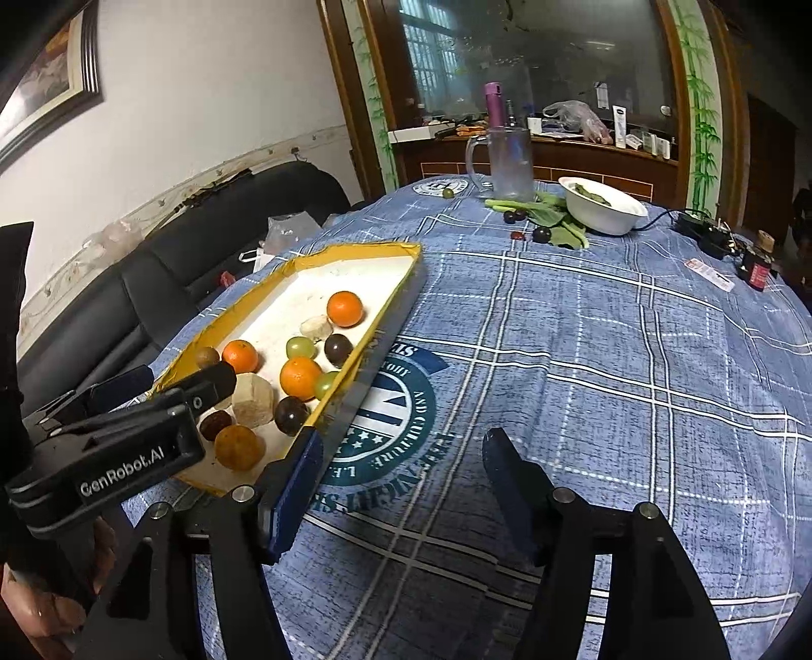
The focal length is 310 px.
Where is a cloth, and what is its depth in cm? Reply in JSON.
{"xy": [641, 381], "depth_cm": 18.9}
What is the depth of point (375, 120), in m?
1.296
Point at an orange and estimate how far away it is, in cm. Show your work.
Location: (345, 310)
Endpoints: (327, 309), (363, 309)
Span in pixels = 363 − 327 = 36 px
Real span ≈ 3.5 cm
Distance from the camera = focal length × real span ÷ span in pixels = 310 × 3.5 ÷ 36 = 30.1 cm
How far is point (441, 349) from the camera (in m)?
0.258
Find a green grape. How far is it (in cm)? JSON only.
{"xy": [300, 347], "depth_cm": 26.4}
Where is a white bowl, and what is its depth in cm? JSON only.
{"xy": [615, 221], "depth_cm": 33.6}
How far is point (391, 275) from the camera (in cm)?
35.1
